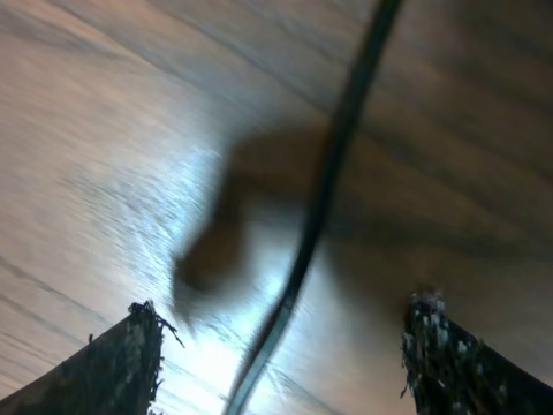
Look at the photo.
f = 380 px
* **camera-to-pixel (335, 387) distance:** 4.2 inches.
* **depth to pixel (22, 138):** 3.8 inches.
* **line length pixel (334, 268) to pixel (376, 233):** 0.5 inches.
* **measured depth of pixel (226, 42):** 3.2 inches.
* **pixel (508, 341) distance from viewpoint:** 3.7 inches.
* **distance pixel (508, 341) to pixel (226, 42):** 3.9 inches.
